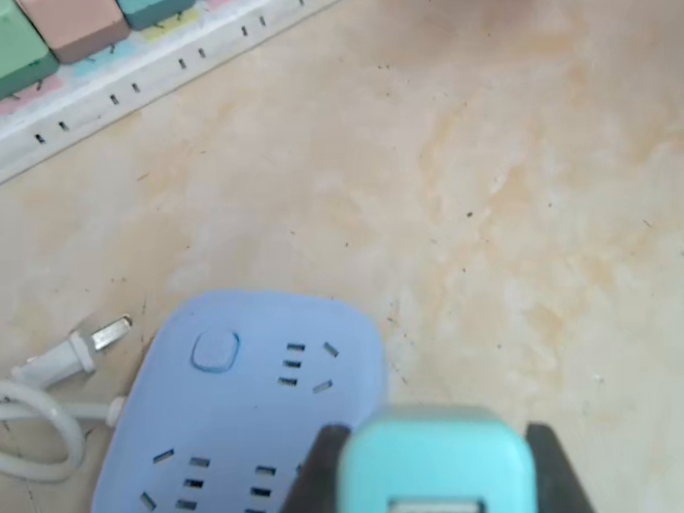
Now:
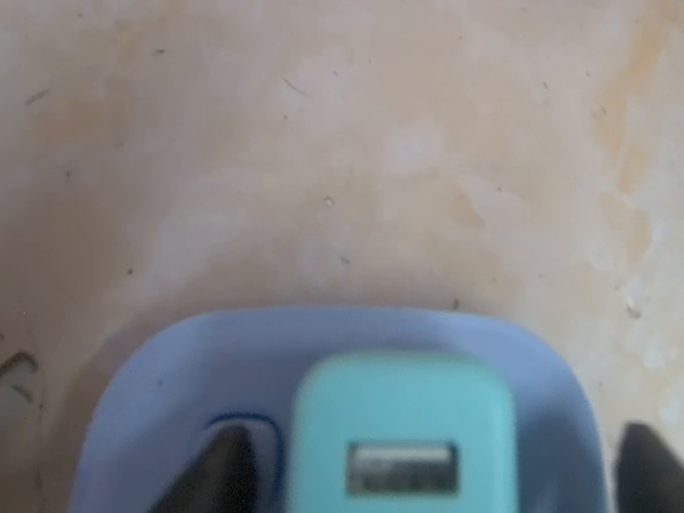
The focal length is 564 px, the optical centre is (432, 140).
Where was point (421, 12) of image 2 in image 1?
[332, 122]
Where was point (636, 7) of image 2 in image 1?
[438, 110]
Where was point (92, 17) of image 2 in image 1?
[170, 139]
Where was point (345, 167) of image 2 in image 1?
[293, 192]
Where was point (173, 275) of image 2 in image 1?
[208, 245]
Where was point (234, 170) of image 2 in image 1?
[239, 198]
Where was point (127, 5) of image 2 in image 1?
[187, 133]
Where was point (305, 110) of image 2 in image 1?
[274, 169]
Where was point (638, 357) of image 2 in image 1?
[434, 259]
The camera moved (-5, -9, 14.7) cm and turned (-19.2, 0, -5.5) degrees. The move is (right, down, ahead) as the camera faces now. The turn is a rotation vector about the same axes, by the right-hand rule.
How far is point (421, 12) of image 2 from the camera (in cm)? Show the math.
Match in image 1: (332, 122)
Lens distortion: small, but non-square pixels can throw off triangulation
Estimated depth: about 16.5 cm
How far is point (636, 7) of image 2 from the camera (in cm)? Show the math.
Match in image 1: (438, 110)
Lens distortion: small, but non-square pixels can throw off triangulation
Estimated depth: about 16.8 cm
